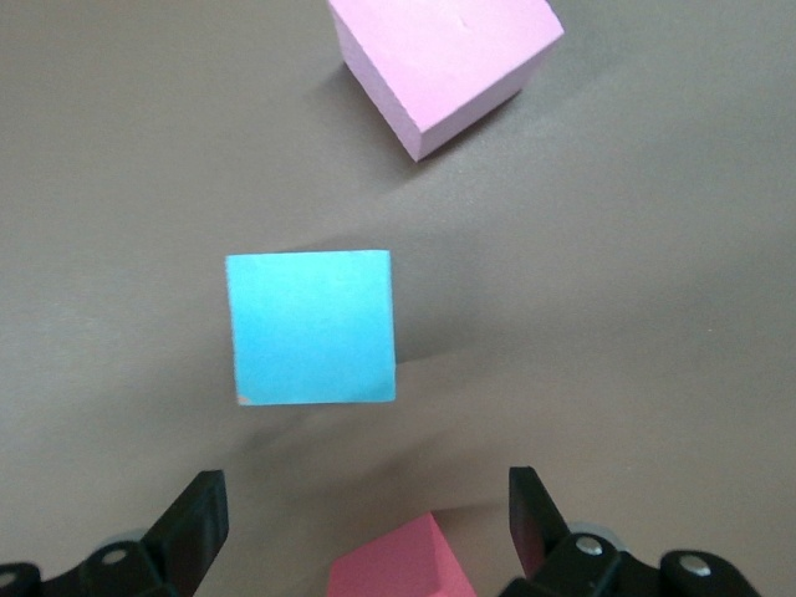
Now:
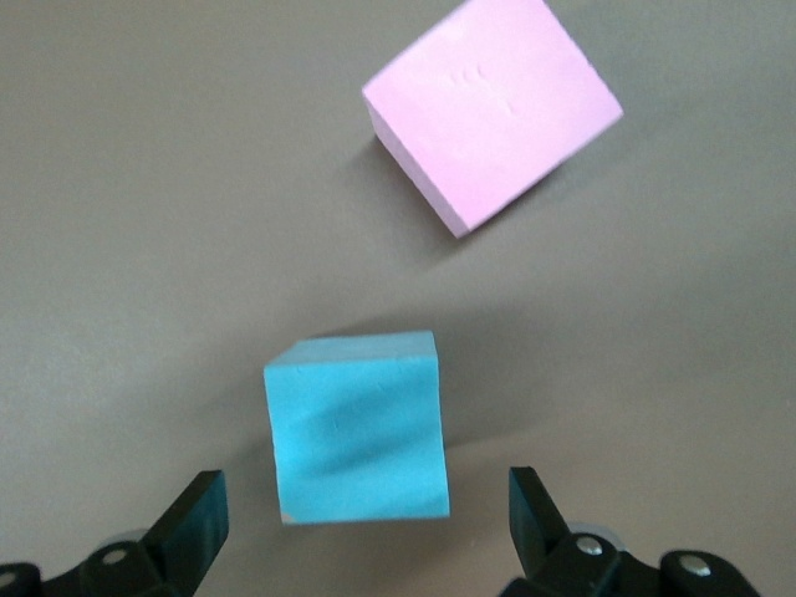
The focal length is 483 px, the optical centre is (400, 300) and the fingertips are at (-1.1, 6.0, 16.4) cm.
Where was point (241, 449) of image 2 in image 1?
[207, 355]
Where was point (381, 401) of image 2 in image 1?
[335, 290]
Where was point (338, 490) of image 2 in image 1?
[293, 376]
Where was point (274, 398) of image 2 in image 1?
[234, 283]
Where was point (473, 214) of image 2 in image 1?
[425, 118]
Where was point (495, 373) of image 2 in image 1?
[447, 293]
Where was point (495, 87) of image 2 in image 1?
[450, 2]
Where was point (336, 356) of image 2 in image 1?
[296, 253]
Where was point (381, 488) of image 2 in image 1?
[332, 375]
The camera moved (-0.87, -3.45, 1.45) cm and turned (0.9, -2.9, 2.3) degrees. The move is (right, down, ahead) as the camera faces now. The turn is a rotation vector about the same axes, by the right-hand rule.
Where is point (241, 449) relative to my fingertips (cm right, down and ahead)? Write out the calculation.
Match in image 1: (207, 355)
Lens distortion: small
Corrected for the turn = (207, 355) rotated by (-0.9, 2.9, -2.3) degrees = (237, 369)
Disparity in y = 369 - 449 = -80 px
Pixels from centre = 369 - 300 = 69 px
Depth = (focal length × move down - pixels from centre × move ahead) / disparity = (483 × (-3.45) - 69 × 1.45) / (-80) = (-1666.35 - 100.05) / (-80) = -1766.4 / (-80) = 22.1 cm
Right of the camera = (x - centre x) × depth / focal length = (241 - 400) × 22.1 / 483 = -7.3 cm
Down from the camera = (y - centre y) × depth / focal length = (449 - 300) × 22.1 / 483 = 6.8 cm
Offset = (right, down, depth) - fingertips = (-7.3, 6.8, 22.1) - (-1.1, 6.0, 16.4) = (-6.2, 0.8, 5.7) cm
Between the fingers? no
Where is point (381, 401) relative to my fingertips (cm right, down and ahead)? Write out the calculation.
Match in image 1: (335, 290)
Lens distortion: small
Corrected for the turn = (335, 290) rotated by (-0.9, 2.9, -2.3) degrees = (360, 300)
Disparity in y = 300 - 401 = -101 px
Pixels from centre = 300 - 300 = 0 px
Depth = (focal length × move down - pixels from centre × move ahead) / disparity = (483 × (-3.45) - 0 × 1.45) / (-101) = (-1666.35 - 0) / (-101) = -1666.35 / (-101) = 16.5 cm
Right of the camera = (x - centre x) × depth / focal length = (381 - 400) × 16.5 / 483 = -0.6 cm
Down from the camera = (y - centre y) × depth / focal length = (401 - 300) × 16.5 / 483 = 3.5 cm
Offset = (right, down, depth) - fingertips = (-0.6, 3.5, 16.5) - (-1.1, 6.0, 16.4) = (0.5, -2.5, 0.1) cm
Between the fingers? no
